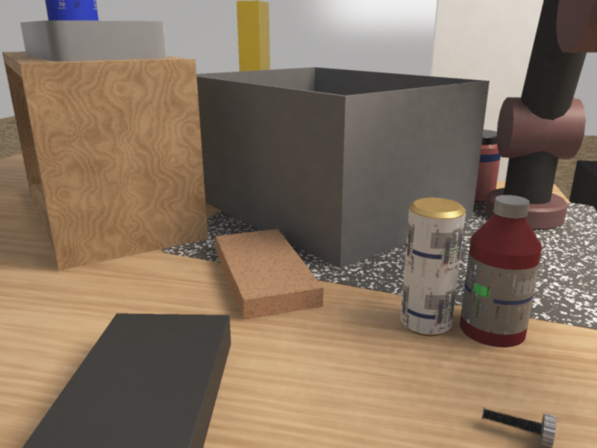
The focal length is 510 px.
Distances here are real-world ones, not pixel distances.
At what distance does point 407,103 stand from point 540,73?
21.8 centimetres

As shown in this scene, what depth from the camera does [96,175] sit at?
25.56 inches

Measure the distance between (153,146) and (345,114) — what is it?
261 millimetres

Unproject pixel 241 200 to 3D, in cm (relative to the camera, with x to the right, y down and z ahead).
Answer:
(-9.2, -3.8, 82.1)

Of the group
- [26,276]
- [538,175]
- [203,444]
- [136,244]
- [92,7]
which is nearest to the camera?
[203,444]

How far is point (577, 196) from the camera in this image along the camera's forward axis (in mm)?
2061

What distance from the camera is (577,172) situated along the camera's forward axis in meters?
2.08

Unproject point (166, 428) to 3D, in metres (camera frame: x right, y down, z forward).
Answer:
(-0.092, 0.142, 0.353)

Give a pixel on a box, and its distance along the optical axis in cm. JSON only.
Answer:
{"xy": [267, 274], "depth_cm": 59.5}

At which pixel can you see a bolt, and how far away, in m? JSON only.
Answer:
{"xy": [530, 426], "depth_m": 0.382}

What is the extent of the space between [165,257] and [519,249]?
0.45 m

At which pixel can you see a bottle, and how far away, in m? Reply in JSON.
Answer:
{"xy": [501, 276], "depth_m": 0.476}

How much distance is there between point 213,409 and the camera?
42.0cm

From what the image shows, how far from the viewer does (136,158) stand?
0.67 m

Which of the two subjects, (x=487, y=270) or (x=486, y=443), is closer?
(x=486, y=443)

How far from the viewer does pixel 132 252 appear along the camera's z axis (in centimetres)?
70.6

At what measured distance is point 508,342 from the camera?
19.65 inches

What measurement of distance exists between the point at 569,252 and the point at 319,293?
0.39 meters

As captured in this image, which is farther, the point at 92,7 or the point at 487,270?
the point at 92,7

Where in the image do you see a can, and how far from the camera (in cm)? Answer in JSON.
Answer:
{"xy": [431, 265], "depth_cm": 48.8}

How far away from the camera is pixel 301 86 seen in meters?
1.04
